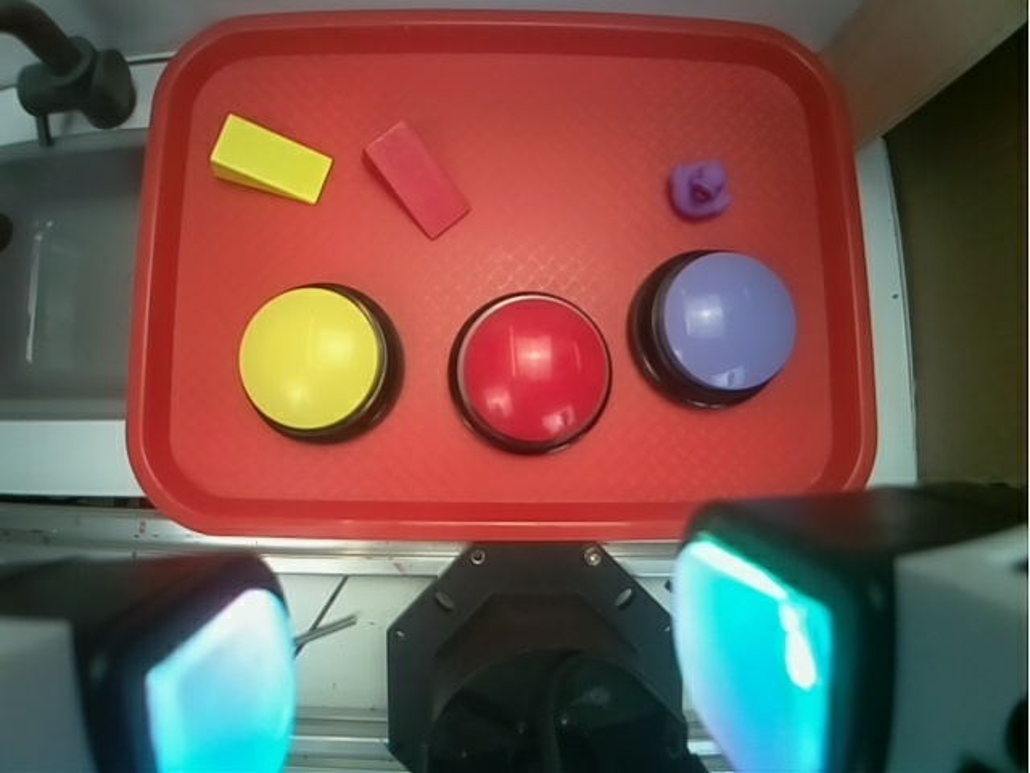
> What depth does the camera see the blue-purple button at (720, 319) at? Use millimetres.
258 millimetres
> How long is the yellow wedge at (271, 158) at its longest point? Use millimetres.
60 millimetres
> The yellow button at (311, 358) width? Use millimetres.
71 millimetres
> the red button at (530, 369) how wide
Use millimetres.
79 millimetres
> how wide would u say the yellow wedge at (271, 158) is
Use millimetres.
32 millimetres
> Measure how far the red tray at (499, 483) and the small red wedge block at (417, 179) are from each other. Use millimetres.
171 millimetres
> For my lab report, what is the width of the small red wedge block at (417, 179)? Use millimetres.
29 millimetres
